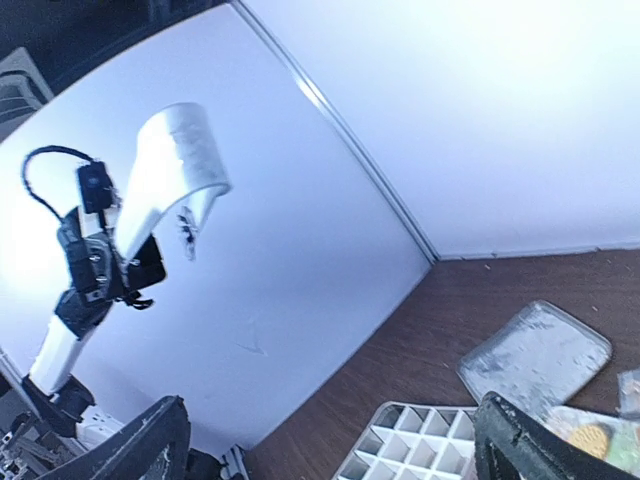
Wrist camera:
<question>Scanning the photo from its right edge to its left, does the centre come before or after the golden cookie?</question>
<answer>After.</answer>
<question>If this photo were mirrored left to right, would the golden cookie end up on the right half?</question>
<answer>No.</answer>
